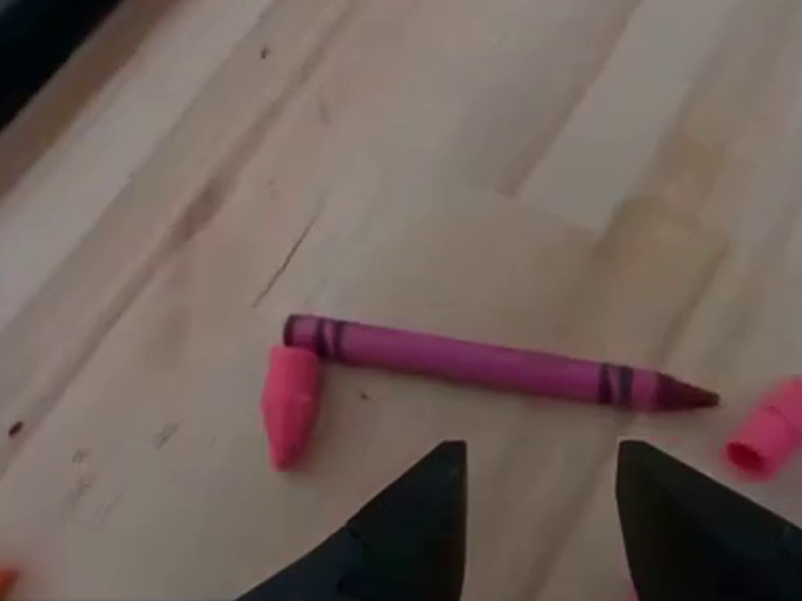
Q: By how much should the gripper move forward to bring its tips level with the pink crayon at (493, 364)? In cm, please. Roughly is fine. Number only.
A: 3
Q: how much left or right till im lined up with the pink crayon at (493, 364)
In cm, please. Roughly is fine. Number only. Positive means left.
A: 1
